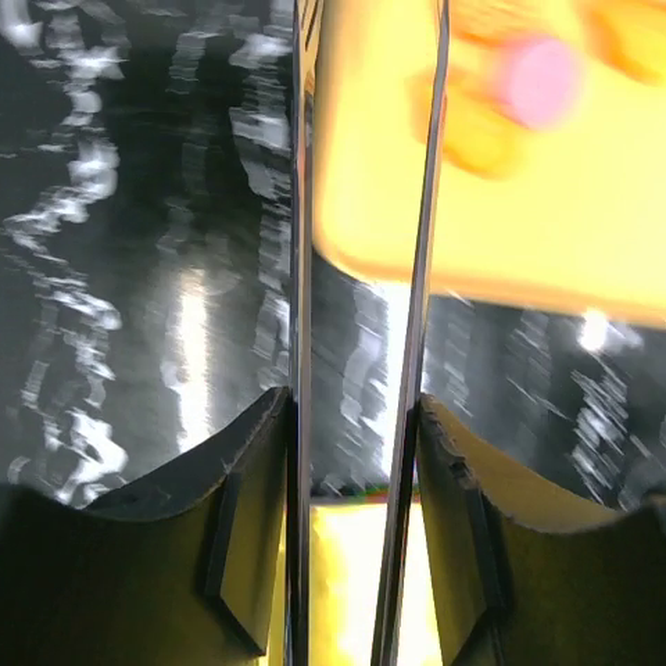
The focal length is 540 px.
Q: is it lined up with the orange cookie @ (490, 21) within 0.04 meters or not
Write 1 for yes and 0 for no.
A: 0
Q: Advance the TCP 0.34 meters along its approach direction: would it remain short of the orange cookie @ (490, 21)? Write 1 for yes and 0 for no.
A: 0
